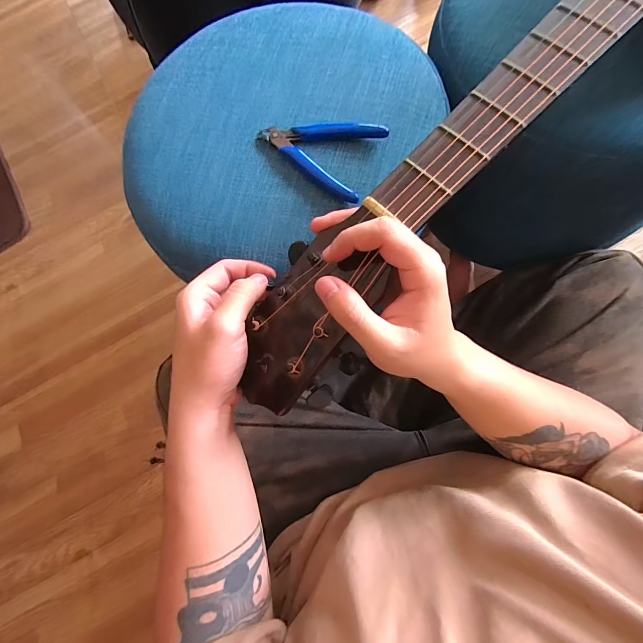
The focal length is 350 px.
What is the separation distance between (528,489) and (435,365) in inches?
5.85

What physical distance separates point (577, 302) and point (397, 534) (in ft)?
1.100

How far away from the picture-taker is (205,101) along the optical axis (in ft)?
1.187

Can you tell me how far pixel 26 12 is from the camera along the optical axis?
3.326 ft

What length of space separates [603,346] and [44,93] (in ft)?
4.435

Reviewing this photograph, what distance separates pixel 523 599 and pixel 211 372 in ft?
0.796

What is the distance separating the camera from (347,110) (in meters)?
0.337

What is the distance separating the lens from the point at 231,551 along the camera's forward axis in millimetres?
295

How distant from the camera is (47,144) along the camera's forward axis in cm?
89.1

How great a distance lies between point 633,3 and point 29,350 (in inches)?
40.29

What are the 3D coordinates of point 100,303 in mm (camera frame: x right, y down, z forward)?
(-482, -40, 759)

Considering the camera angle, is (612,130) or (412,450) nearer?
(612,130)

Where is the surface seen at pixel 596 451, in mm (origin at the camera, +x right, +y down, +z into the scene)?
(243, 115, 307)

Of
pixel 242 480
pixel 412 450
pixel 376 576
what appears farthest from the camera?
pixel 412 450

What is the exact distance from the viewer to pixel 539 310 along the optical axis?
0.424 meters

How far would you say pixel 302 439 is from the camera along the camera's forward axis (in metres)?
0.449

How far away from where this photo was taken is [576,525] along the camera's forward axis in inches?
9.62

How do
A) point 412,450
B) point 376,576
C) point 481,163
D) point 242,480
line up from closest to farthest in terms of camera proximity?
1. point 481,163
2. point 376,576
3. point 242,480
4. point 412,450

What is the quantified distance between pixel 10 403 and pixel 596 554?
0.952 metres

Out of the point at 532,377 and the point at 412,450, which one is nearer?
the point at 532,377

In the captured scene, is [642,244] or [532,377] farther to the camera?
[642,244]

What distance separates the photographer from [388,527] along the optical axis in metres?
0.330

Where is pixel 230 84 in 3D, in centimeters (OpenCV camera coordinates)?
(-9.5, -24.7, 36.3)
